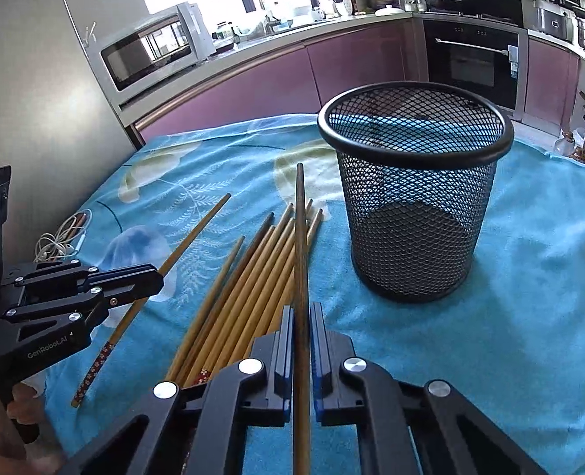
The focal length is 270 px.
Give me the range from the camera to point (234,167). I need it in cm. 30.5 centimeters
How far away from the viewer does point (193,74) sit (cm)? 64.4 centimeters
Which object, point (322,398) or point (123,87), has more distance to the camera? point (123,87)
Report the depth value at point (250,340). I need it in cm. 15.3 centimeters
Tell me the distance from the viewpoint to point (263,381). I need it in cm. 7.6 centimeters
